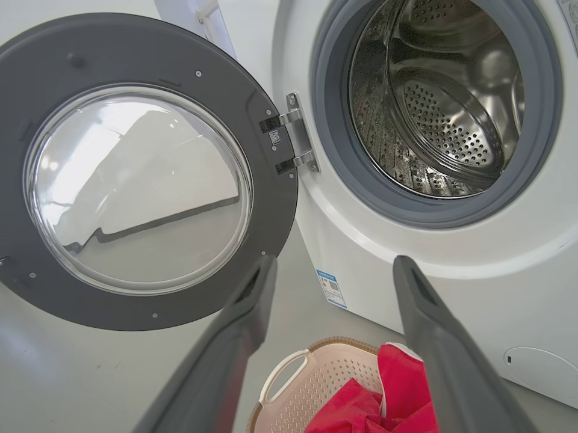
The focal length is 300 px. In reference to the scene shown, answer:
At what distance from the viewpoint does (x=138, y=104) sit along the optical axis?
381mm

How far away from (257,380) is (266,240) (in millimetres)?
324

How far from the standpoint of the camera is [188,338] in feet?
2.614

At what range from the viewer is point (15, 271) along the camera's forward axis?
15.52 inches

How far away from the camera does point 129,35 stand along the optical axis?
366 mm

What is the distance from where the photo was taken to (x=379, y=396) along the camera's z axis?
407 millimetres

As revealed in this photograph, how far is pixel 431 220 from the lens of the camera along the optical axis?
0.400 m

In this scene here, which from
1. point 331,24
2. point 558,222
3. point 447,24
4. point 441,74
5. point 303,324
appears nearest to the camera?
point 558,222

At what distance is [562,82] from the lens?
0.225 metres

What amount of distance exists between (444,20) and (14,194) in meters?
0.701

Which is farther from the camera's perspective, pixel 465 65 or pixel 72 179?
pixel 465 65

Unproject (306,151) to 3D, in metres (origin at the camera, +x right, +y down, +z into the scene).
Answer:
(0.029, -0.112, 0.505)

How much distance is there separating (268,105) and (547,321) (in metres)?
0.478

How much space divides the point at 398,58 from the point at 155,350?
3.022ft

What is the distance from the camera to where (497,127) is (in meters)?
0.546

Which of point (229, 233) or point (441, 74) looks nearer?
point (229, 233)

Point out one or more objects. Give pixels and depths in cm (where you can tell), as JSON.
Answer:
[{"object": "machine", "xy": [542, 288], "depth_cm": 30.8}, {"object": "basket", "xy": [277, 384]}]

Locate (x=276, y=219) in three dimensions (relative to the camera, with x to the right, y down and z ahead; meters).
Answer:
(-0.024, 0.004, 0.507)
